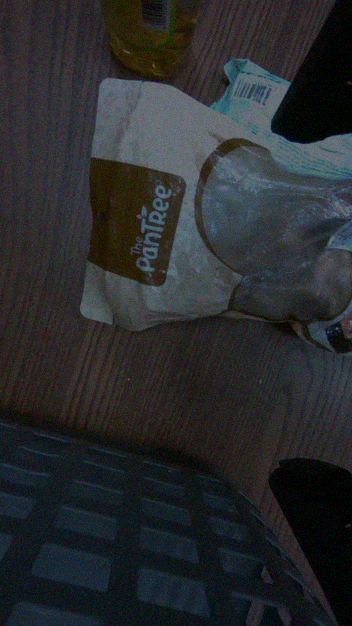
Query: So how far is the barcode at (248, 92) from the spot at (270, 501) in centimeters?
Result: approx. 32 centimeters
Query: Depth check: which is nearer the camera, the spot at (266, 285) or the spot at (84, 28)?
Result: the spot at (266, 285)
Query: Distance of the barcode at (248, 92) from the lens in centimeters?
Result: approx. 22 centimeters
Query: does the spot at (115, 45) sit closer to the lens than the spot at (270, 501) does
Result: yes
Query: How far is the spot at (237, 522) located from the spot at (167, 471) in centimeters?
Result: approx. 5 centimeters
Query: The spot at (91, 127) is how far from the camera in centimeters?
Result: approx. 24 centimeters
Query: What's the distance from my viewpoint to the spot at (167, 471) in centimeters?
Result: approx. 20 centimeters
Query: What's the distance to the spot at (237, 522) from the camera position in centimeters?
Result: approx. 16 centimeters
